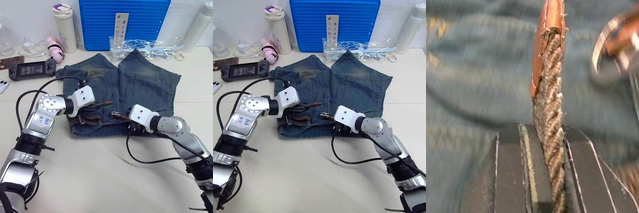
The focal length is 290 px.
Query: Find which of the surface at column 487, row 95 and the braided belt at column 550, row 112 lies farther from the camera.
Result: The surface at column 487, row 95.
Query: camera to the surface at column 628, row 168 longer than camera to the surface at column 512, row 41?
Result: No.
Query: Tell me the distance between the camera and the surface at column 599, row 41. Give it in mm.
Result: Approx. 148 mm.
Query: For this image, determine the depth of the surface at column 581, row 69. Give it in mm.
Result: Approx. 143 mm.
